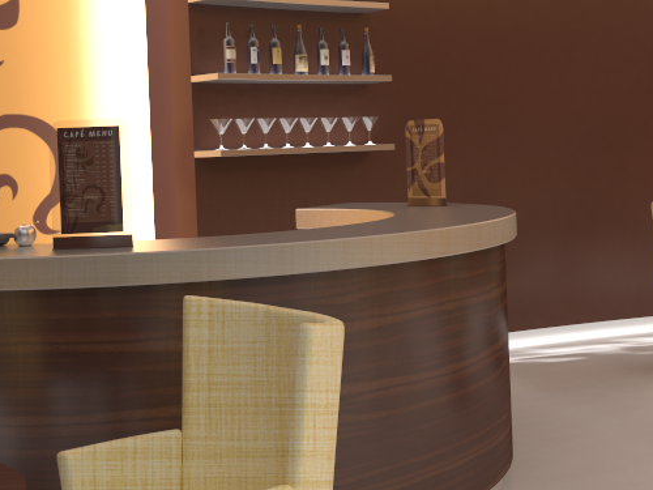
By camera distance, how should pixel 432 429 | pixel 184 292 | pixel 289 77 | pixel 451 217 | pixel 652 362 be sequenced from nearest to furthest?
pixel 184 292
pixel 432 429
pixel 451 217
pixel 289 77
pixel 652 362

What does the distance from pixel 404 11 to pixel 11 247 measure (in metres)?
4.03

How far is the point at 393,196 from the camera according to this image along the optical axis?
741cm

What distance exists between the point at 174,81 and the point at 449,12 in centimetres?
200

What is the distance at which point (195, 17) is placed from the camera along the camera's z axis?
6.51 metres

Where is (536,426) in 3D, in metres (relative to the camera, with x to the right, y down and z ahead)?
(1.02, 0.88, 5.67)

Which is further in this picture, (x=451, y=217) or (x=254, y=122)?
(x=254, y=122)

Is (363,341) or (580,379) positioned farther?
(580,379)

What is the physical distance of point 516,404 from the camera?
6.17 m

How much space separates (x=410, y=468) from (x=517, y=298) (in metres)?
4.04

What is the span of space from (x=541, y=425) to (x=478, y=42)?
9.77 ft

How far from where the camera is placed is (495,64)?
25.3ft

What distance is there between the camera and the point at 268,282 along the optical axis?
3.69m

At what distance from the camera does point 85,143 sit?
3787 millimetres

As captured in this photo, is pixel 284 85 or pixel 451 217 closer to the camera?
pixel 451 217

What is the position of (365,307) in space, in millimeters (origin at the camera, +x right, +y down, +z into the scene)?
(129, 205, 3849)

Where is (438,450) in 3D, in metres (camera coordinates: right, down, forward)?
(0.39, 0.71, 4.09)

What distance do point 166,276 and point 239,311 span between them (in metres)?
0.59

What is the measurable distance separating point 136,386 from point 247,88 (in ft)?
11.2

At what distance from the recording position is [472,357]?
4259 mm

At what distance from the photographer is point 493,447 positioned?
4425 millimetres

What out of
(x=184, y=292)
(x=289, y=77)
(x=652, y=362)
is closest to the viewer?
(x=184, y=292)

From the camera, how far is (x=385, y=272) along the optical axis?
389 centimetres
